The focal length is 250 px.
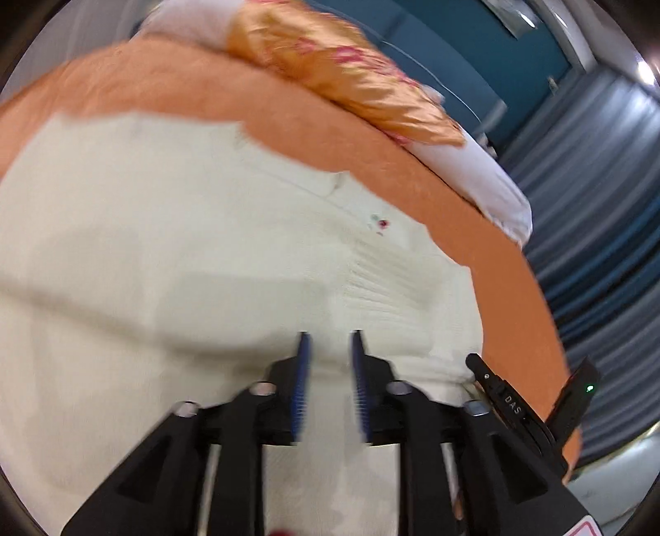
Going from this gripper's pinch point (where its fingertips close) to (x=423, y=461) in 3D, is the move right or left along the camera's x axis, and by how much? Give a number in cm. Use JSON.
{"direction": "right", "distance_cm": 2.3}

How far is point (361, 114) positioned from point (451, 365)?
2.082 ft

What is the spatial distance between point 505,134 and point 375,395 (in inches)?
89.10

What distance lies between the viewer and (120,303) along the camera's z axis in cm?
10.8

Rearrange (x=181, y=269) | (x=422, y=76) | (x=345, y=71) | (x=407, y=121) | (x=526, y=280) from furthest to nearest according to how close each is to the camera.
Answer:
(x=422, y=76) → (x=526, y=280) → (x=407, y=121) → (x=345, y=71) → (x=181, y=269)

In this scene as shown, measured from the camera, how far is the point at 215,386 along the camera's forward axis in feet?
0.391

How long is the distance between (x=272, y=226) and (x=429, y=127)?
0.616m

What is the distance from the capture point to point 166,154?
0.173 m

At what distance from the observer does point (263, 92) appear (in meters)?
0.375

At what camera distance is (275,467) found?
109mm

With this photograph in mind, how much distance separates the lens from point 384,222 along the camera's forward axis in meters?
0.299

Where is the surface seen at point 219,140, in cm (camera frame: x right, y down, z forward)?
(-11.2, -13.9, 21.4)

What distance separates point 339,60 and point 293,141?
397 millimetres

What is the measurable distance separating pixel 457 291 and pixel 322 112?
17.29 inches

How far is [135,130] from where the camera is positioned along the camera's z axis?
0.155 meters

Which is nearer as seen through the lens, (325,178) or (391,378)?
(391,378)

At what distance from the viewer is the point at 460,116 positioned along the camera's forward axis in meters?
1.291

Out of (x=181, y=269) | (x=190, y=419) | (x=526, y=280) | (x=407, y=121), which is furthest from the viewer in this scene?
(x=526, y=280)

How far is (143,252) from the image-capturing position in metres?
0.131

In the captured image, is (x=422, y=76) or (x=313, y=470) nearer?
(x=313, y=470)

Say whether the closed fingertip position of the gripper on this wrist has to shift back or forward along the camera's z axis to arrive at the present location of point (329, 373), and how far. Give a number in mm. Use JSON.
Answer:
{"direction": "forward", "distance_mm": 30}

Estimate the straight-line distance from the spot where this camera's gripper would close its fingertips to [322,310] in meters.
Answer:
0.053

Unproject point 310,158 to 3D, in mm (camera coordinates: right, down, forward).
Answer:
(-27, -158, 309)

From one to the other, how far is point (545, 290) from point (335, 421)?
1.602 metres

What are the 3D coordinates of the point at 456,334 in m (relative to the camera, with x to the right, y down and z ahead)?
(0.138, 0.061, 0.256)

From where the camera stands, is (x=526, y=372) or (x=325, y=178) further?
(x=526, y=372)

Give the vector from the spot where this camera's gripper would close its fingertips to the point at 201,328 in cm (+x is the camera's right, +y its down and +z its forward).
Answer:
(-7.4, -0.6, 0.1)
